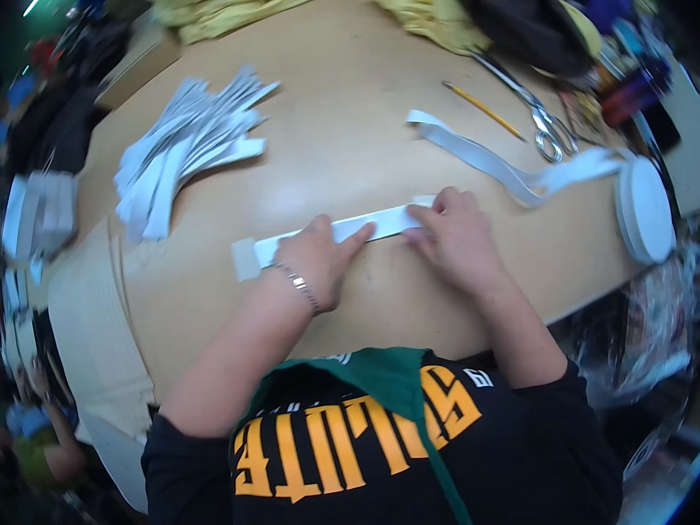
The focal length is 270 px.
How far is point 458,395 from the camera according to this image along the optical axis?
18.1cm

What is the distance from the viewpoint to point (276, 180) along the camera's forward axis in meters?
0.338

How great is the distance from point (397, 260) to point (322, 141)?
18.4cm

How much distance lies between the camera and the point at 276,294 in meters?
0.207

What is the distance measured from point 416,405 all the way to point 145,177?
1.496 feet

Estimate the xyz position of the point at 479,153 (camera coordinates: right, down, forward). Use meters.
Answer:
(0.165, -0.138, 0.294)

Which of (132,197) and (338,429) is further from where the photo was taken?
(132,197)

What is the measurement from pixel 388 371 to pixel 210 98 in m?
0.444

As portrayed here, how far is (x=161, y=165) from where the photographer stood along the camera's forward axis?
30.7 centimetres

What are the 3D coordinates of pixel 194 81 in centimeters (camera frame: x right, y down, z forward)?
(-25.8, -31.0, 32.1)

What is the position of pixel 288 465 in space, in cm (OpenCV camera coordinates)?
(-4.3, 14.7, 15.1)

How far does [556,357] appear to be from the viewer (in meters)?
0.218

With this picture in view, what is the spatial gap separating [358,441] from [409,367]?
9.1cm

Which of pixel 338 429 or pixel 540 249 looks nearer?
pixel 338 429

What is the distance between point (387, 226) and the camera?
318mm

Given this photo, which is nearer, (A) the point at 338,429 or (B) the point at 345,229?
(A) the point at 338,429

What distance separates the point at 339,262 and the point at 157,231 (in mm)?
301

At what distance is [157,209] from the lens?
320 mm

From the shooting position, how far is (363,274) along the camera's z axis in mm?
332

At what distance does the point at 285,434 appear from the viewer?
0.575 feet

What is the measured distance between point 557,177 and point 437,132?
0.650ft
